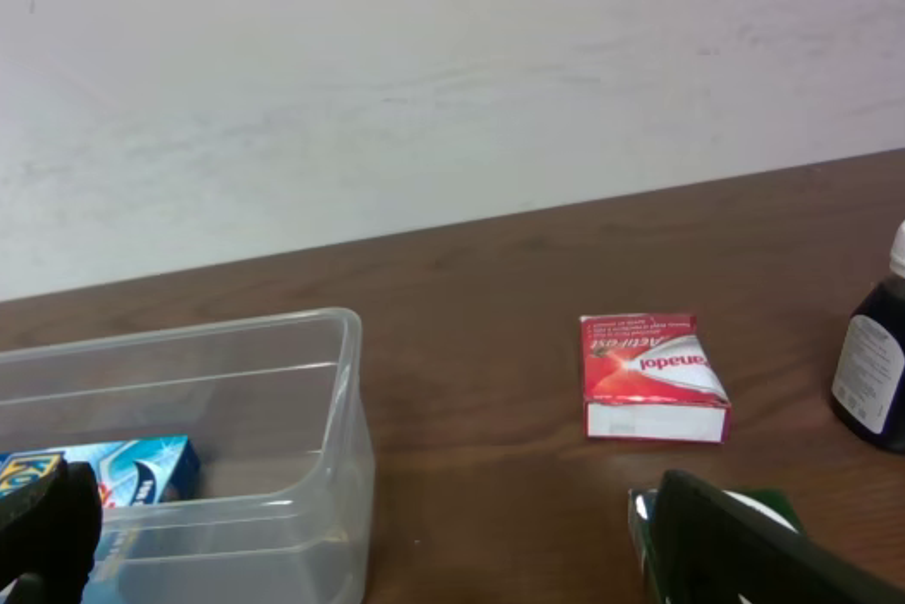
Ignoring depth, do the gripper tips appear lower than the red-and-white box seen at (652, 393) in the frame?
Yes.
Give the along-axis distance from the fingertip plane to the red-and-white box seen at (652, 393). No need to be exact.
178 mm.
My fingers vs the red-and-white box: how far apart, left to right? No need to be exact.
Right: 146 mm.
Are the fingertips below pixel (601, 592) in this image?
No.
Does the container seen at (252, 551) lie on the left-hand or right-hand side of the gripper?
Left.
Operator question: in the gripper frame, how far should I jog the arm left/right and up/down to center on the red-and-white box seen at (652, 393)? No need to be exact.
Right: 146 mm, down: 92 mm.
